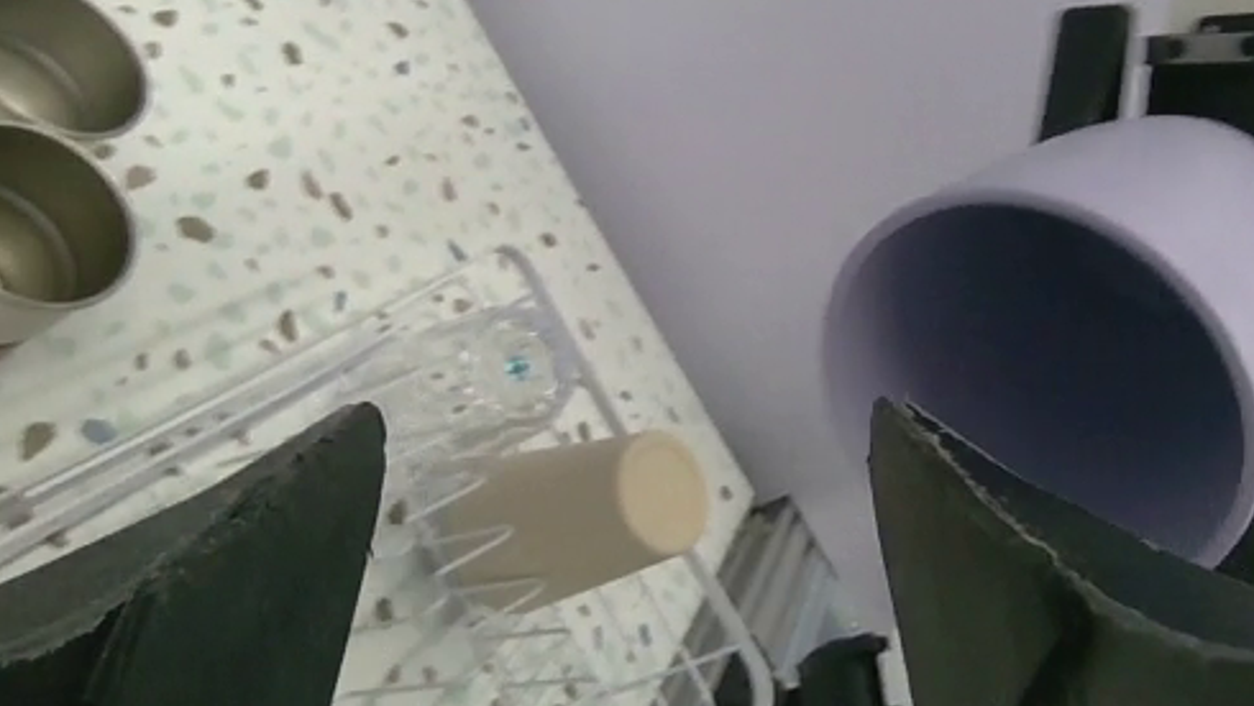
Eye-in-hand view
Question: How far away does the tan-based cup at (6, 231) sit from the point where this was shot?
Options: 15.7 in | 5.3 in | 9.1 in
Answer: 15.7 in

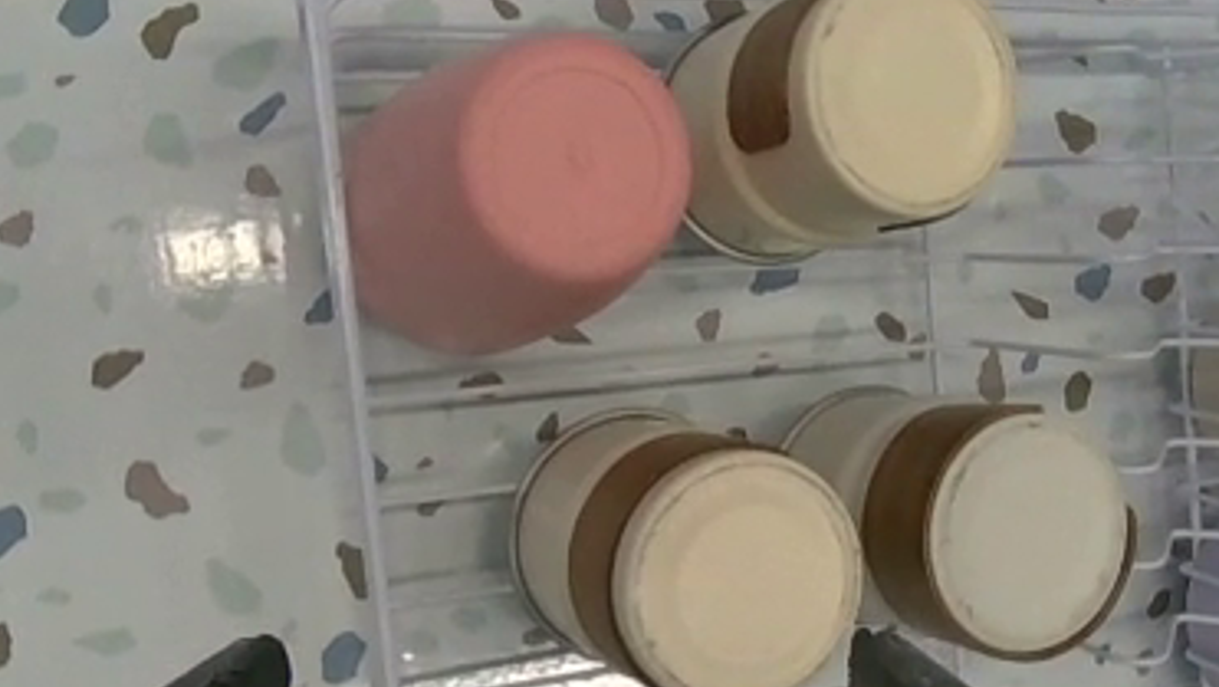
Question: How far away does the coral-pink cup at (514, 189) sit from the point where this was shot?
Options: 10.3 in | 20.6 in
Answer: 10.3 in

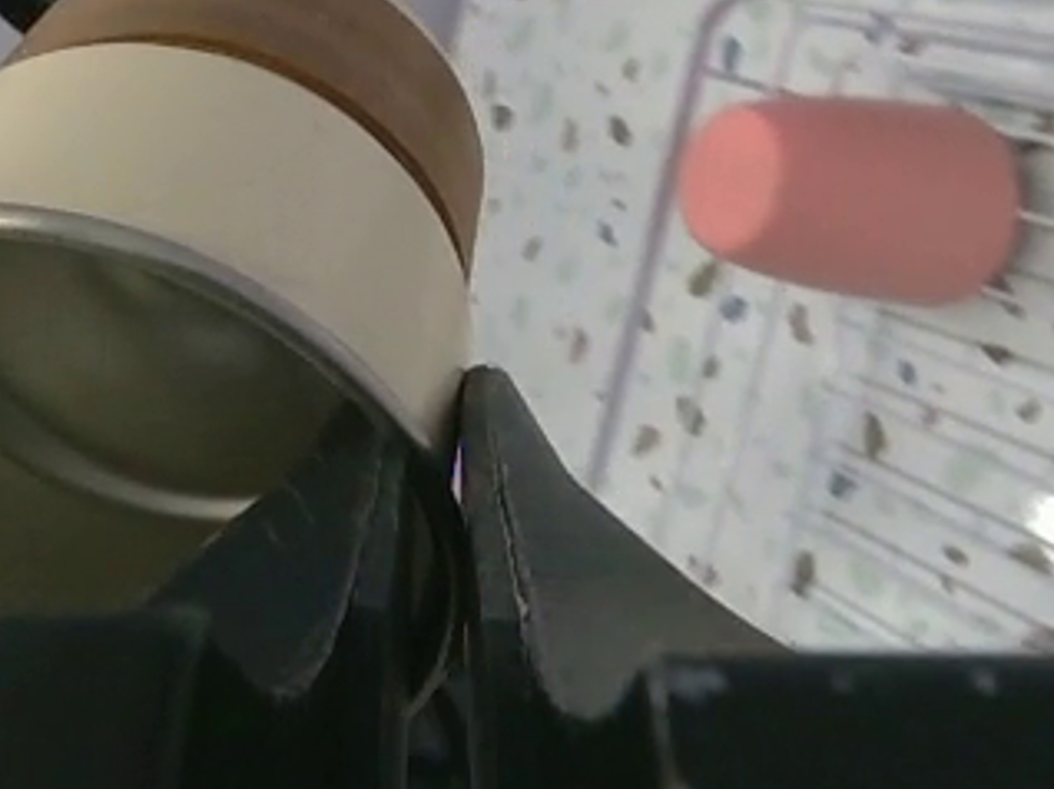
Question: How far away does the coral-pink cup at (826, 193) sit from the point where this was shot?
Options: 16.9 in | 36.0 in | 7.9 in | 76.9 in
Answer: 16.9 in

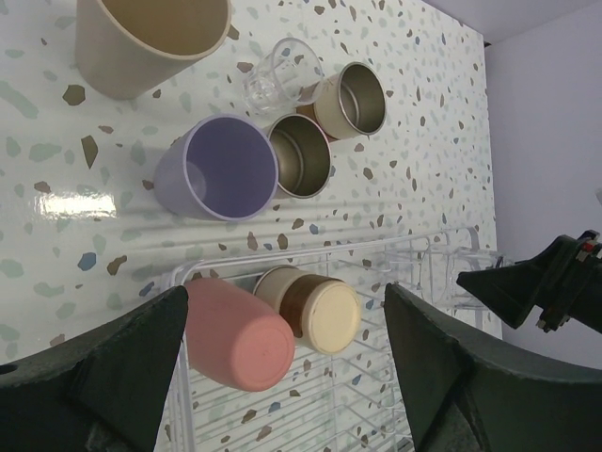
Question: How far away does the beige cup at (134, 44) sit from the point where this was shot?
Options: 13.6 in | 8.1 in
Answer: 8.1 in

